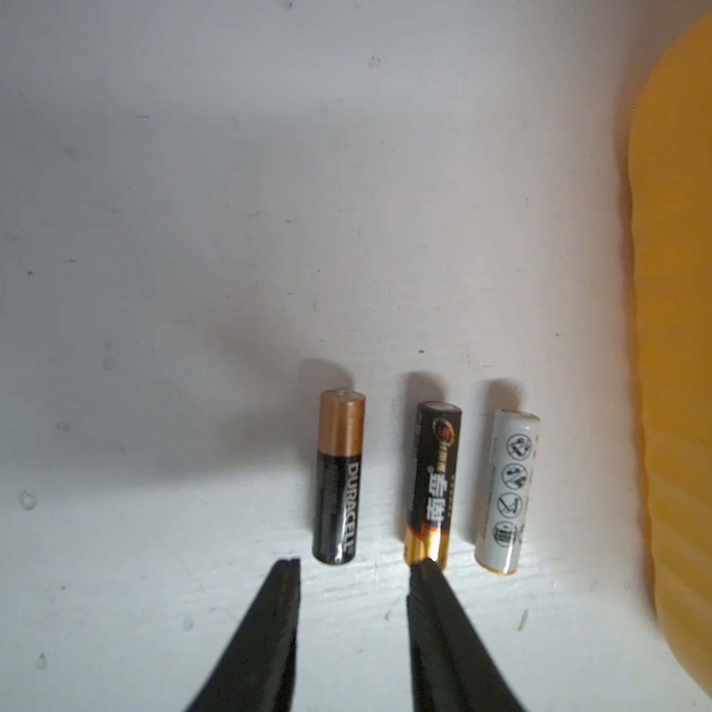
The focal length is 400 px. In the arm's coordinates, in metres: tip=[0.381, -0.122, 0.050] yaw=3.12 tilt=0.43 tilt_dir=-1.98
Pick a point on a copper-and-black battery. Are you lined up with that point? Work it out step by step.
Copper-and-black battery: pixel (337, 486)
Going straight down, the gripper lands at: (343, 521)
Offset right in the picture ≈ -0.001 m
Offset up in the picture ≈ 0.011 m
Picture right, in the arm's axes = (cos(yaw), sin(yaw)) = (cos(3.12), sin(3.12)) = (-1.000, 0.022)
Picture up, in the arm's axes = (-sin(yaw), cos(yaw)) = (-0.022, -1.000)
Move = offset right × picture right + offset up × picture up = -0.001 × (-1.000, 0.022) + 0.011 × (-0.022, -1.000) = (0.001, -0.011) m
Goal = tip + move = (0.381, -0.122) + (0.001, -0.011) = (0.382, -0.133) m
Length of the move = √(0.001² + (-0.011)²) = 0.011 m
Lined up (within 0.02 m)? 0.011 < 0.02, so yes
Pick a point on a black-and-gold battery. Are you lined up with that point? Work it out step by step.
Black-and-gold battery: pixel (434, 481)
Going straight down, the gripper lands at: (343, 521)
Offset right in the picture ≈ 0.029 m
Offset up in the picture ≈ 0.011 m
Picture right, in the arm's axes = (cos(yaw), sin(yaw)) = (cos(3.12), sin(3.12)) = (-1.000, 0.022)
Picture up, in the arm's axes = (-sin(yaw), cos(yaw)) = (-0.022, -1.000)
Move = offset right × picture right + offset up × picture up = 0.029 × (-1.000, 0.022) + 0.011 × (-0.022, -1.000) = (-0.029, -0.010) m
Goal = tip + move = (0.381, -0.122) + (-0.029, -0.010) = (0.352, -0.132) m
Length of the move = √((-0.029)² + (-0.010)²) = 0.031 m
Lined up (within 0.02 m)? 0.031 ≥ 0.02, so no
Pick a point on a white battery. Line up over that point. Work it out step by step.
White battery: pixel (508, 490)
Going straight down, the gripper lands at: (343, 521)
Offset right in the picture ≈ 0.053 m
Offset up in the picture ≈ 0.006 m
Picture right, in the arm's axes = (cos(yaw), sin(yaw)) = (cos(3.12), sin(3.12)) = (-1.000, 0.022)
Picture up, in the arm's axes = (-sin(yaw), cos(yaw)) = (-0.022, -1.000)
Move = offset right × picture right + offset up × picture up = 0.053 × (-1.000, 0.022) + 0.006 × (-0.022, -1.000) = (-0.053, -0.005) m
Goal = tip + move = (0.381, -0.122) + (-0.053, -0.005) = (0.328, -0.127) m
Length of the move = √((-0.053)² + (-0.005)²) = 0.053 m
Lined up to begin with (within 0.02 m)? 0.053 ≥ 0.02, so no
